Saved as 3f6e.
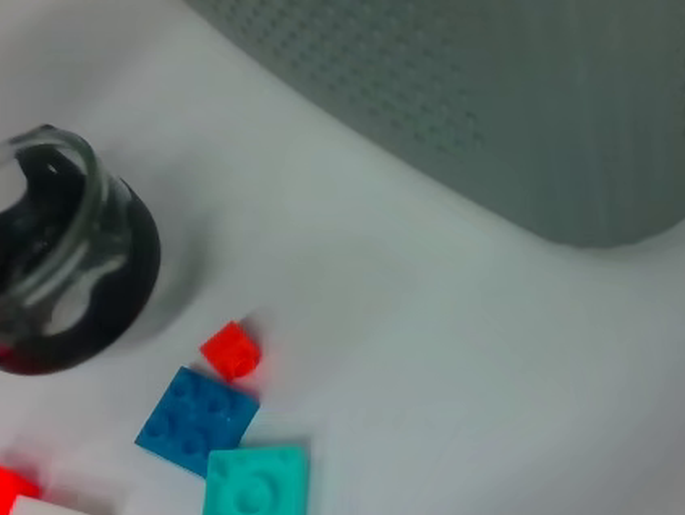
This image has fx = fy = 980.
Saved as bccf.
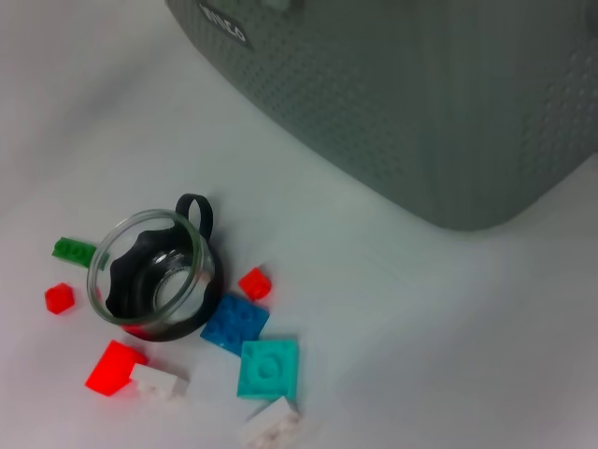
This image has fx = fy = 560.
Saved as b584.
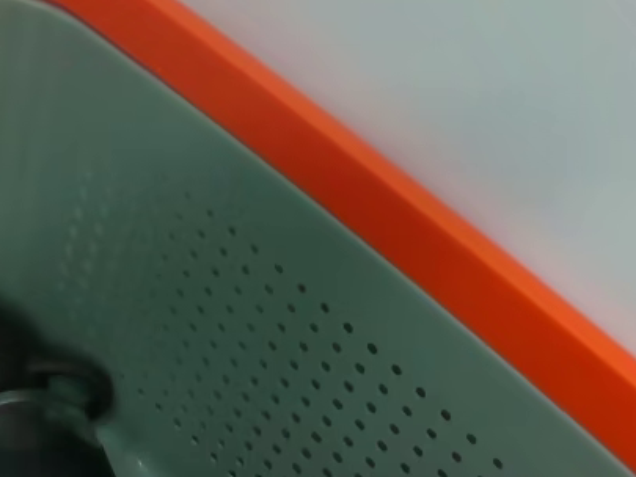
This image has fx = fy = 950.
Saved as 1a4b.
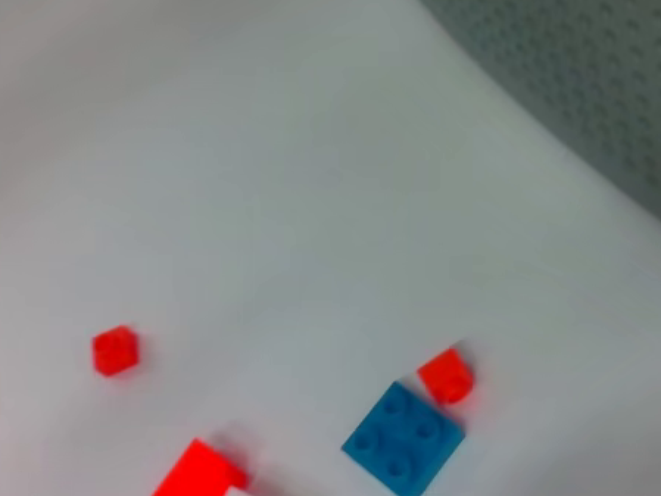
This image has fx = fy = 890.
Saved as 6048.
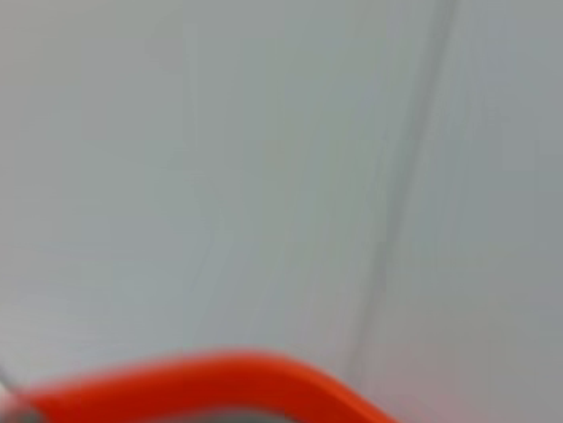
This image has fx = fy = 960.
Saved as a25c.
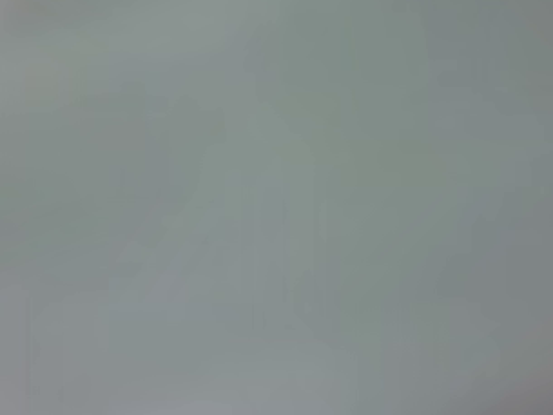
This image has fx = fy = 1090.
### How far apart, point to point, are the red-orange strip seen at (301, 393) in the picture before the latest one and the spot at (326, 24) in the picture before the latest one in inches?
about 6 inches

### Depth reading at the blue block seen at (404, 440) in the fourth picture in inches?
about 12 inches

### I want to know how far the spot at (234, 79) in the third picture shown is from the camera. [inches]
about 11 inches

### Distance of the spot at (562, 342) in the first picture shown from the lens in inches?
about 12 inches

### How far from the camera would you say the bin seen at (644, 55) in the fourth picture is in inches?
about 9 inches

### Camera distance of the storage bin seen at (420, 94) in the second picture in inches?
about 9 inches

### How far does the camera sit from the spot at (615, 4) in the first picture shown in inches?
about 8 inches

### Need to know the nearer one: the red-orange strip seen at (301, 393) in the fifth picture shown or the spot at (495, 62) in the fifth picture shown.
the spot at (495, 62) in the fifth picture shown

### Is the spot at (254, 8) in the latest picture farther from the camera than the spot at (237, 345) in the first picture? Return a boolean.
false

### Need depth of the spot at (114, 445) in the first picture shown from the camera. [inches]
about 14 inches

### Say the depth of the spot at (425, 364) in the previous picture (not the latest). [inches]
about 15 inches

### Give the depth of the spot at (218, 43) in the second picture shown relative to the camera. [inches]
about 15 inches

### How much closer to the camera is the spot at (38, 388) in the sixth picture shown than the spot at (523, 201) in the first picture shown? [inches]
3 inches

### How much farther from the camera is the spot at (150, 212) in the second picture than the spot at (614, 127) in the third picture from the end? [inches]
3 inches

